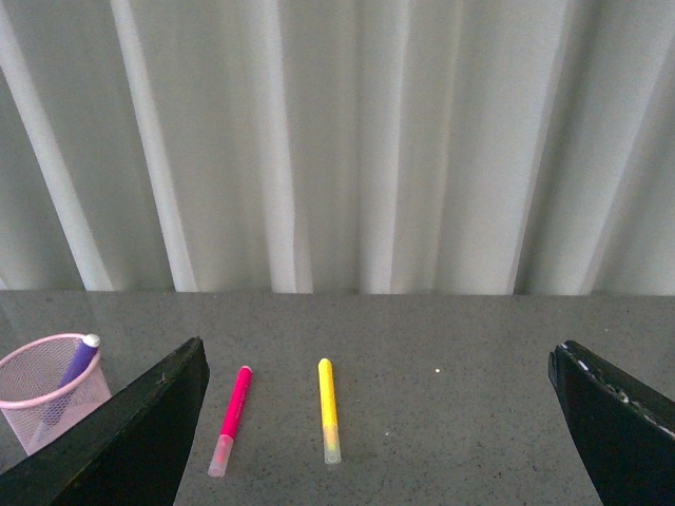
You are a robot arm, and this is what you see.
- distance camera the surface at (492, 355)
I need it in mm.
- 524 mm
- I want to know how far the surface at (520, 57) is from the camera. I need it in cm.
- 49 cm
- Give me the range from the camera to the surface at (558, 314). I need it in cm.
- 60 cm
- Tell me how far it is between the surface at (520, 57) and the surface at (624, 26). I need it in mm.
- 114 mm
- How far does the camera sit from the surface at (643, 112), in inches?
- 19 in
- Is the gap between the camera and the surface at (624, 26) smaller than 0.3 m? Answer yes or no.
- no
